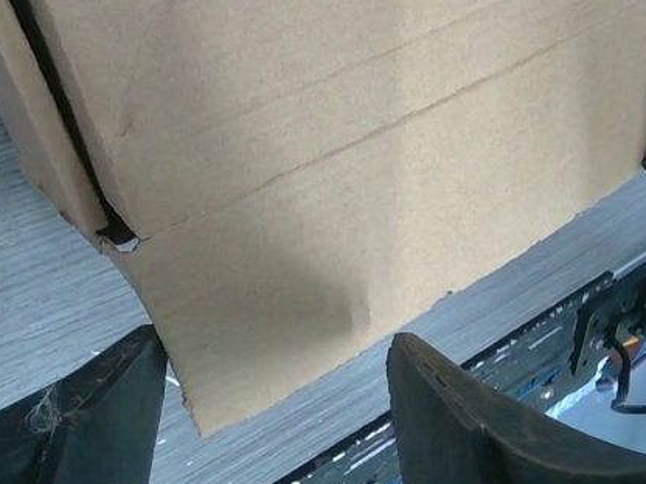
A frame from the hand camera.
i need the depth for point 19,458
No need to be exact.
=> approximately 7 cm
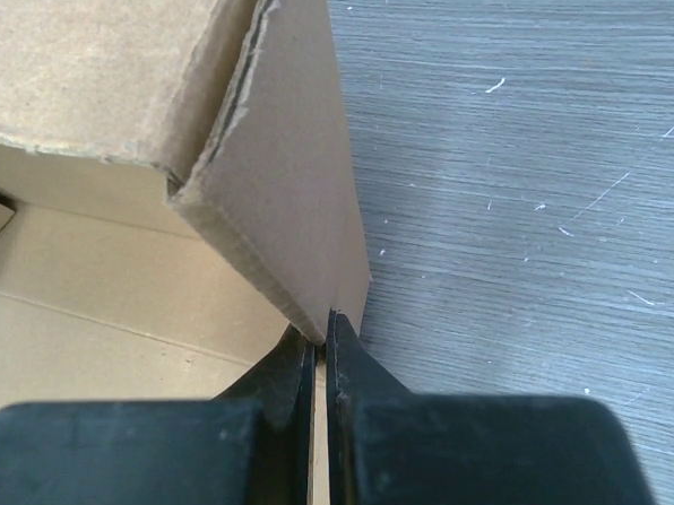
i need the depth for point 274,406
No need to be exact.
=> approximately 7 cm
